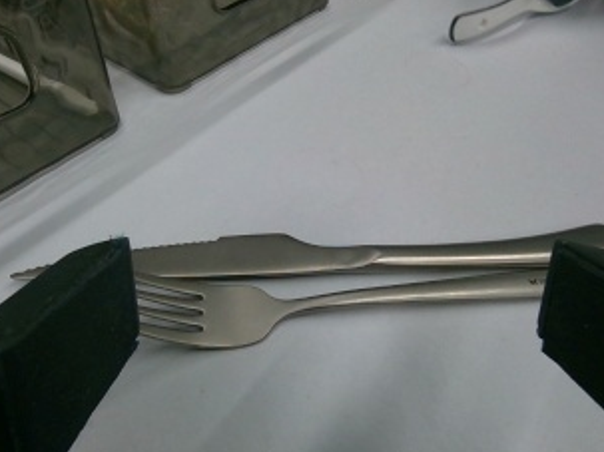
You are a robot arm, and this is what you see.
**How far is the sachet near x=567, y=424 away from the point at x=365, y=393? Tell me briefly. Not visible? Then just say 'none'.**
none

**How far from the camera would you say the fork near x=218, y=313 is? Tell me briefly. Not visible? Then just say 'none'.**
Depth: 14.7 cm.

